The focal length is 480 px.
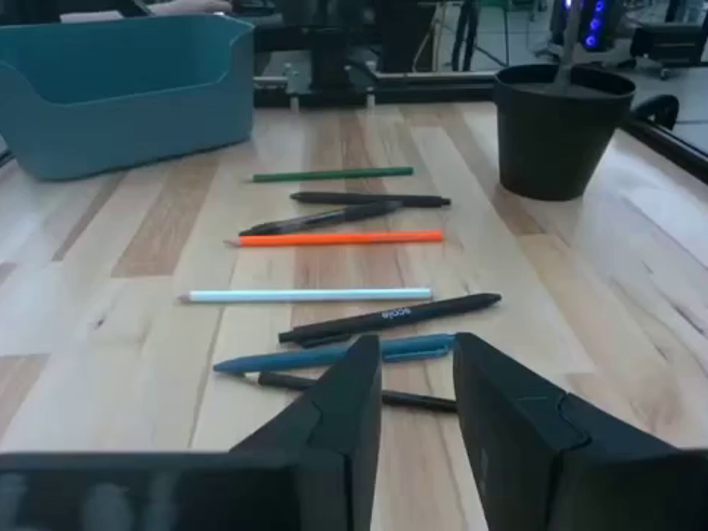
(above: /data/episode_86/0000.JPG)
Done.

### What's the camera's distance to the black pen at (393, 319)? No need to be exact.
Approximately 12 inches.

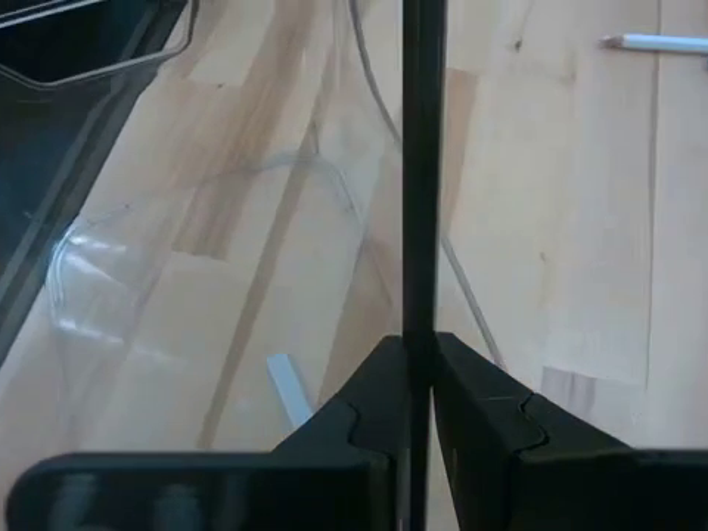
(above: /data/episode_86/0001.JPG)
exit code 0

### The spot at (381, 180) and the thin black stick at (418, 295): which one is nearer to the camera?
The thin black stick at (418, 295) is nearer.

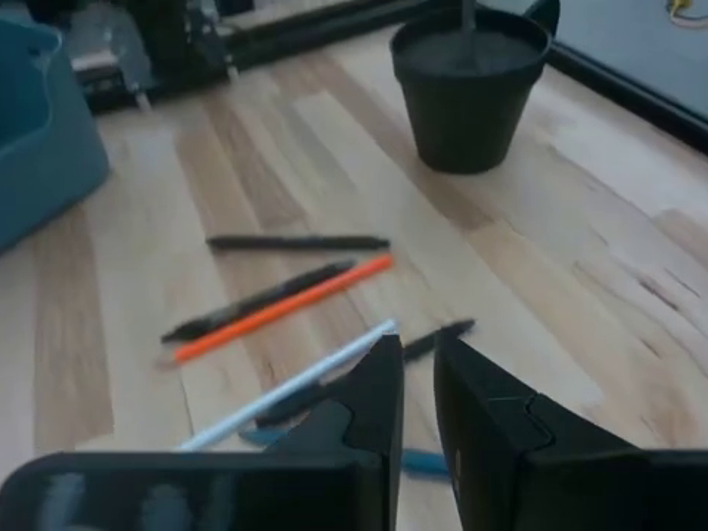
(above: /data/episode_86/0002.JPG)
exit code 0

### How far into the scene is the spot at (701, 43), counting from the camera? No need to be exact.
Approximately 90 inches.

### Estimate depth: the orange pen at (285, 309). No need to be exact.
Approximately 13 inches.

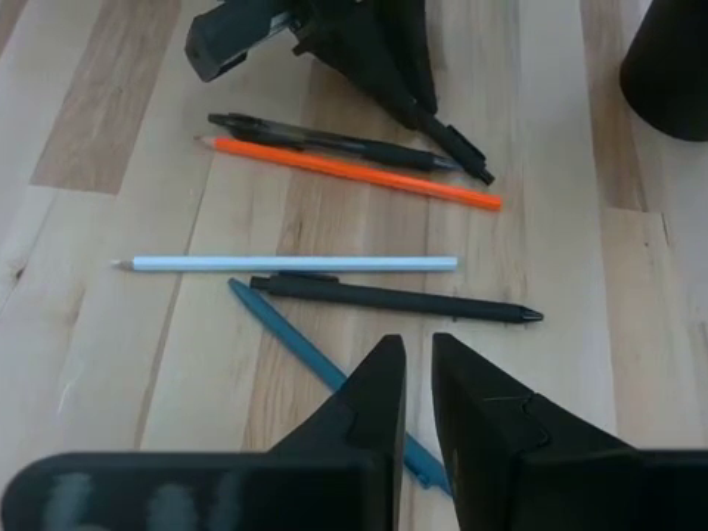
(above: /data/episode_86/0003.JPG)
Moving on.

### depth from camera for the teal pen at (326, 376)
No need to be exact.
It's about 9 inches away.

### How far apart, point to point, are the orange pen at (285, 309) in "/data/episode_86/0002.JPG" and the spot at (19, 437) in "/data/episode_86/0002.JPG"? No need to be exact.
Best guess: 7 inches.

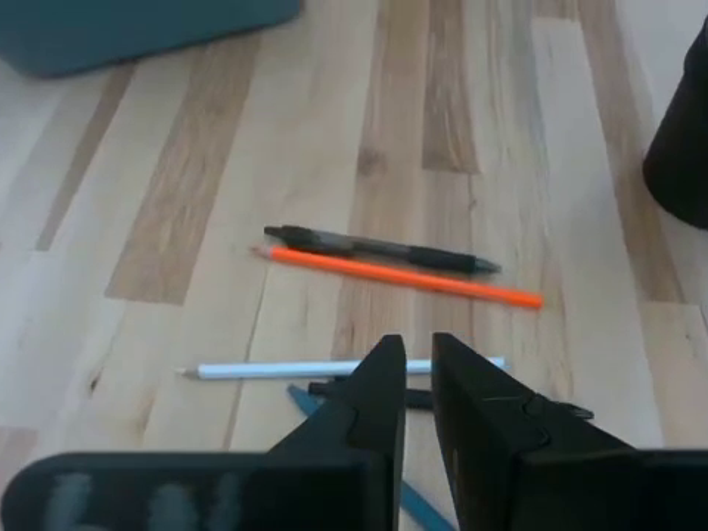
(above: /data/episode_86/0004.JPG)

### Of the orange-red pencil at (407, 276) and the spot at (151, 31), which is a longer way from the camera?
The spot at (151, 31) is deeper.

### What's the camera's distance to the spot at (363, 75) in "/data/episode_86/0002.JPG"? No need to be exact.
Roughly 22 inches.

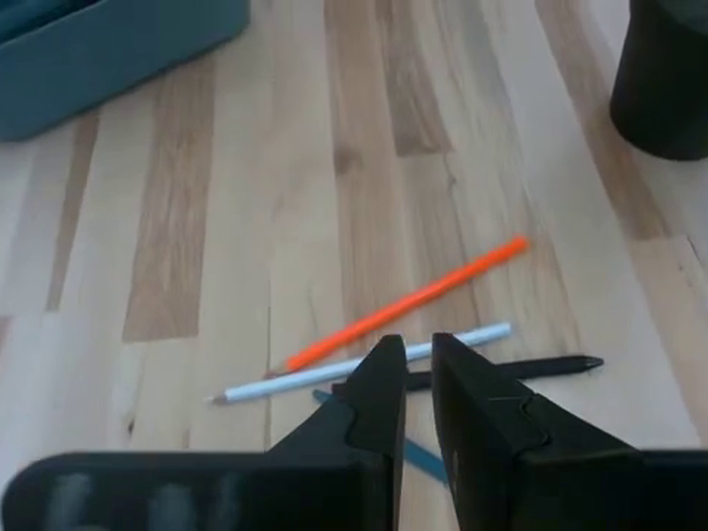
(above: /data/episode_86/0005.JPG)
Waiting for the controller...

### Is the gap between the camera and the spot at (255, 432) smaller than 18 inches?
Yes.

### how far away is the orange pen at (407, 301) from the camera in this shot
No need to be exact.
11 inches or so.

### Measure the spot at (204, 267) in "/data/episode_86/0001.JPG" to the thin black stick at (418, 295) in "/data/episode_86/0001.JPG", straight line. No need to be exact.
Somewhere around 6 inches.

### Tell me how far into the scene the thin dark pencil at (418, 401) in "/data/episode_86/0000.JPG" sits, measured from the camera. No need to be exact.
Somewhere near 10 inches.

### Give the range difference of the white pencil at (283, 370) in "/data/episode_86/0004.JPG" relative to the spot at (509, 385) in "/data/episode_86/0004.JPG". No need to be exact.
Close to 7 inches.

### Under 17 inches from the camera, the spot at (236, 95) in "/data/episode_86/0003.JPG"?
Yes.

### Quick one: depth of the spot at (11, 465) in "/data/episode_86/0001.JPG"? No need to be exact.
About 8 inches.

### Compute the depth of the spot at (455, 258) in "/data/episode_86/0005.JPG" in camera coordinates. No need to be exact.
It's 12 inches away.

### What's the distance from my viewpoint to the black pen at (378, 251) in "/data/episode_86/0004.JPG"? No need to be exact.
11 inches or so.

